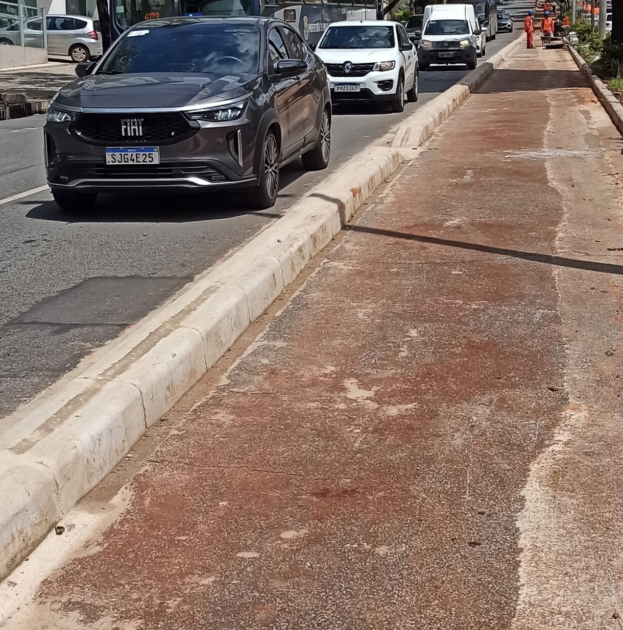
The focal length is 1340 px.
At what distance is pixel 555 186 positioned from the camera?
512 inches

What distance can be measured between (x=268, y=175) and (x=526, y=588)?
7.87 m

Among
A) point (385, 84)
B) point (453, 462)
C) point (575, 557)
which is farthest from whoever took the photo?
point (385, 84)

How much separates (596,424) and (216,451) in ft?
5.27

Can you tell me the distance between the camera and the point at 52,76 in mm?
39205

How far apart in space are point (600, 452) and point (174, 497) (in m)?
1.69

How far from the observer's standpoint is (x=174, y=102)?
10929mm

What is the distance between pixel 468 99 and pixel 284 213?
624 inches

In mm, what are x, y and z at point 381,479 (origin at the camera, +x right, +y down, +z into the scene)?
(266, 619, 5058)

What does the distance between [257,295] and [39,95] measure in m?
25.4

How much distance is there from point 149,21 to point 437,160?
4.15m

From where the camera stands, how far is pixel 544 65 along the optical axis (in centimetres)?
3984

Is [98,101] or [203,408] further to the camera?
[98,101]

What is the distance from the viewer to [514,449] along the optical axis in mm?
5357

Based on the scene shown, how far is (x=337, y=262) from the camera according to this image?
925 centimetres

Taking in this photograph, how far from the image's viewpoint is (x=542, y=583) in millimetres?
4134

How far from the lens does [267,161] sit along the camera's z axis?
1158 cm

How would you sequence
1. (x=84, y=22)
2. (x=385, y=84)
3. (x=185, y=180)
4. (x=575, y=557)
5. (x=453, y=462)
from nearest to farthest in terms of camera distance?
(x=575, y=557) → (x=453, y=462) → (x=185, y=180) → (x=385, y=84) → (x=84, y=22)

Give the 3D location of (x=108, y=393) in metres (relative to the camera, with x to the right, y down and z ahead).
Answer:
(-0.81, 0.31, 5.45)

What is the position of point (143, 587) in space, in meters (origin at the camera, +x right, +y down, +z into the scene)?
(-0.52, 0.84, 4.22)

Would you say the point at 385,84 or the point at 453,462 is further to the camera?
the point at 385,84

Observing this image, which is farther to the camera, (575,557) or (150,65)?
(150,65)

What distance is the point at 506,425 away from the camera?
5647mm
